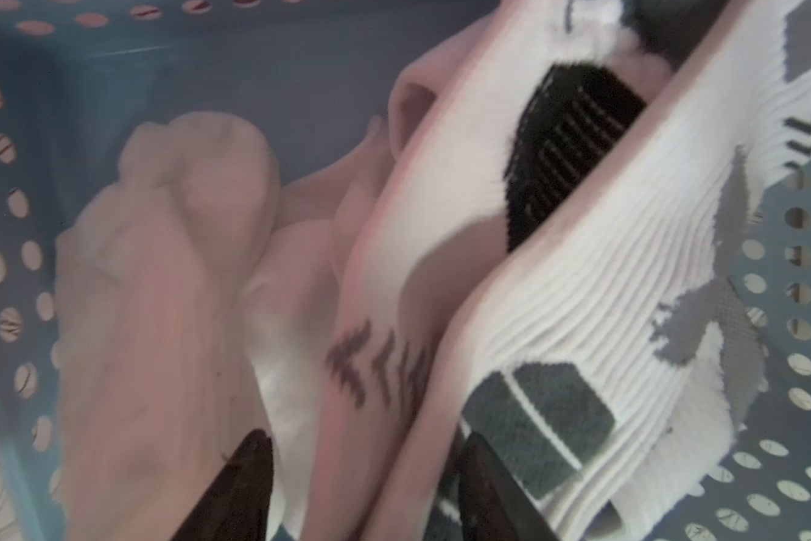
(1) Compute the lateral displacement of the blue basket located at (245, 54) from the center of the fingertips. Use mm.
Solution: left 43 millimetres
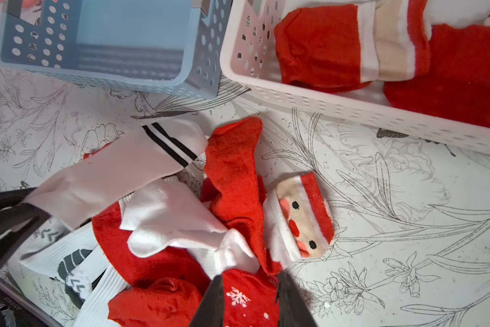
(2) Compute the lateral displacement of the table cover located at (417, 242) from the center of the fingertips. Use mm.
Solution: right 158 millimetres
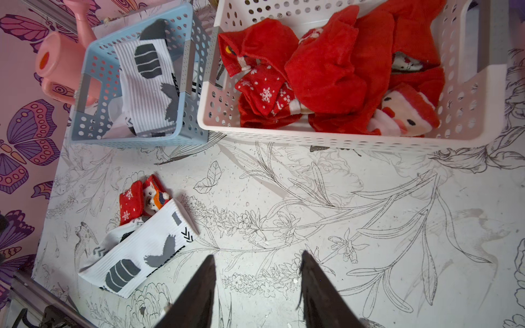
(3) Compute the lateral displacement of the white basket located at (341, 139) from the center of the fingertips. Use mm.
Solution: right 83 millimetres
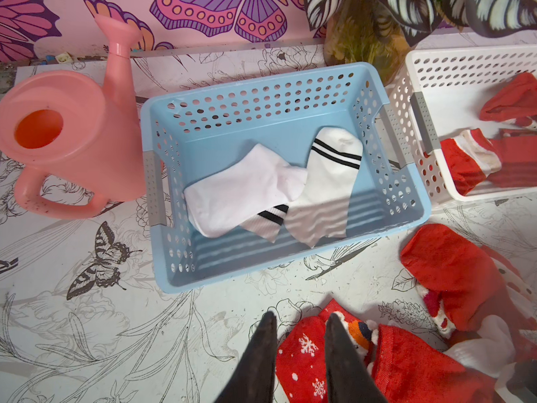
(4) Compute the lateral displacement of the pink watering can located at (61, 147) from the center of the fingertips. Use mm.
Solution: left 217 millimetres
